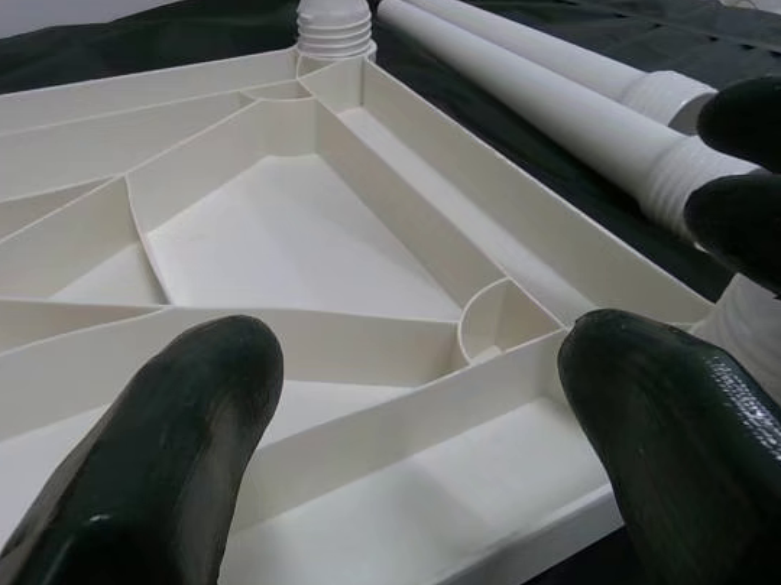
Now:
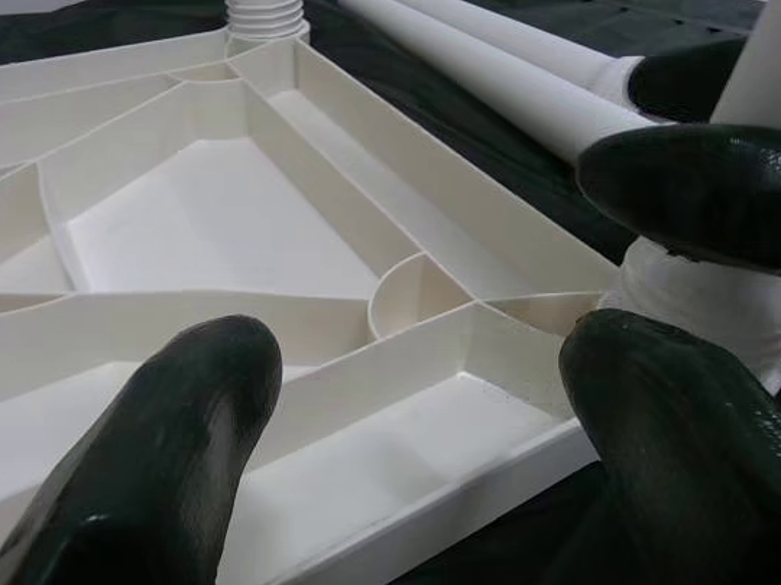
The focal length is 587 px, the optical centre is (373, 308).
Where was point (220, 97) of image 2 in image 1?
[292, 115]
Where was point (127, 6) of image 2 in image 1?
[194, 22]
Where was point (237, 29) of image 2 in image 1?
[308, 48]
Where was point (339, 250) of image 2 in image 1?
[413, 270]
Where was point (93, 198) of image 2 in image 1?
[171, 212]
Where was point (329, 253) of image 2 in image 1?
[403, 273]
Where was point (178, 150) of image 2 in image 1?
[250, 166]
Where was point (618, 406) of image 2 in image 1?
on the gripper
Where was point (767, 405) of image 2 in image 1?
on the gripper
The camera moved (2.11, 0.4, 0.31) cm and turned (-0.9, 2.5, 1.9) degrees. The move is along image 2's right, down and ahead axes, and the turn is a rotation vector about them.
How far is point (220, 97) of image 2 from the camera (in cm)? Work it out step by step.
Match in image 1: (292, 115)
Lens distortion: small
Without the rotation = (292, 115) rotated by (0.9, -2.5, -1.9) degrees = (259, 107)
Disparity in x = 259 − 220 = 39 px
Pixels from centre = 259 − 373 = -114 px
Depth = (focal length × move right − pixels from centre × move ahead) / disparity = (587 × 2.11 − (-114) × 0.31) / 39 = (1238.57 − (-35.34)) / 39 = 1273.91 / 39 = 32.7 cm
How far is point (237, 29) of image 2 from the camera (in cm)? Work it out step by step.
Match in image 1: (308, 48)
Lens distortion: small
Without the rotation = (308, 48) rotated by (0.9, -2.5, -1.9) degrees = (272, 38)
Disparity in x = 272 − 237 = 35 px
Pixels from centre = 272 − 373 = -101 px
Depth = (focal length × move right − pixels from centre × move ahead) / disparity = (587 × 2.11 − (-101) × 0.31) / 35 = (1238.57 − (-31.31)) / 35 = 1269.88 / 35 = 36.3 cm
